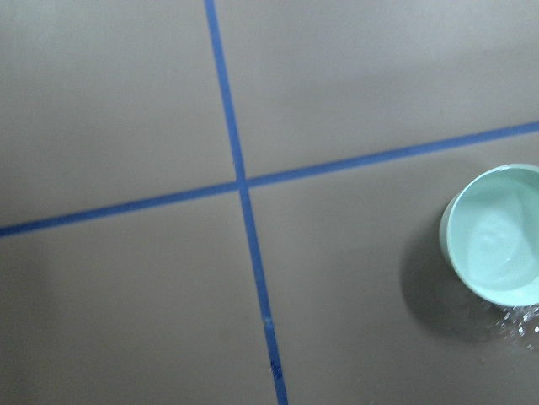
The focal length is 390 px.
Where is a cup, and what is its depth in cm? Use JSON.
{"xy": [489, 224], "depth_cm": 37.3}
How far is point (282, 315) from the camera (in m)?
0.38
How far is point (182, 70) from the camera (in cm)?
38.5
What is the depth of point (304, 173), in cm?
38.1
